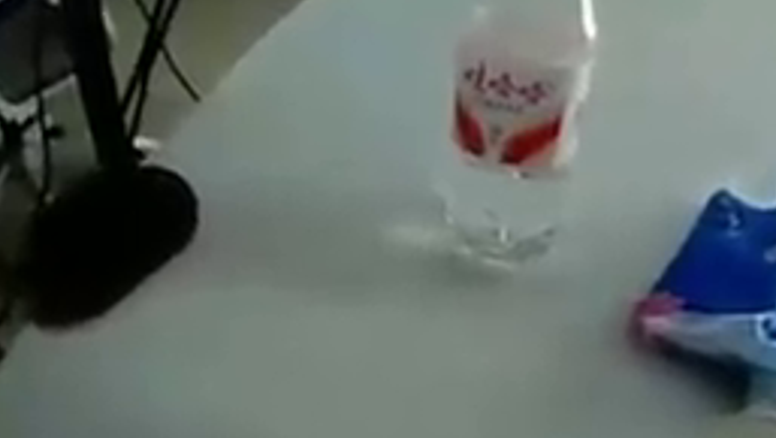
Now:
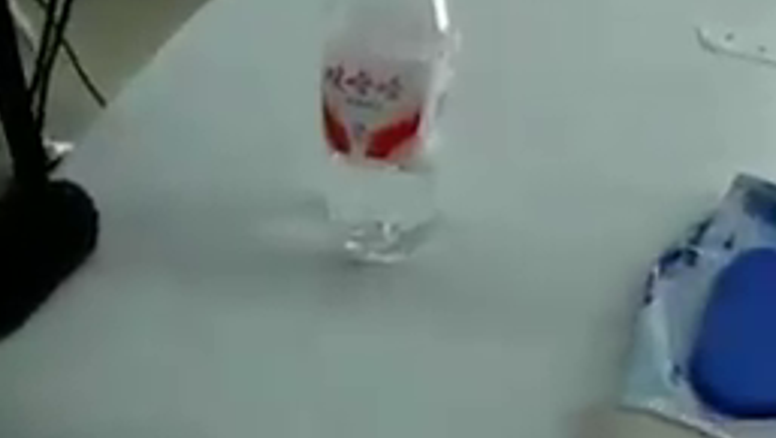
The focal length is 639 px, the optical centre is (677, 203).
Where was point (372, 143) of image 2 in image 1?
[509, 147]
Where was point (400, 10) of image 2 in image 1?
[545, 15]
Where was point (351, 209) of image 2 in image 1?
[470, 214]
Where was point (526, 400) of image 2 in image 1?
[648, 411]
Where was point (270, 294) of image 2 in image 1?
[383, 294]
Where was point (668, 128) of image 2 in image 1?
[774, 149]
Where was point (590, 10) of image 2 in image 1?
[690, 30]
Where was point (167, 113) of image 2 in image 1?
[268, 107]
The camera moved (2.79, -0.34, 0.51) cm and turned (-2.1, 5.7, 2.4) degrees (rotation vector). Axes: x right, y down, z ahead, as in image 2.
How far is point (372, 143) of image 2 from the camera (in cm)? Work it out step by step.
Match in image 1: (509, 147)
Lens distortion: too large to triangulate
Depth ≈ 22.8 cm
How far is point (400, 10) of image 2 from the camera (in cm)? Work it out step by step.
Match in image 1: (545, 15)
Lens distortion: too large to triangulate
Depth ≈ 20.4 cm
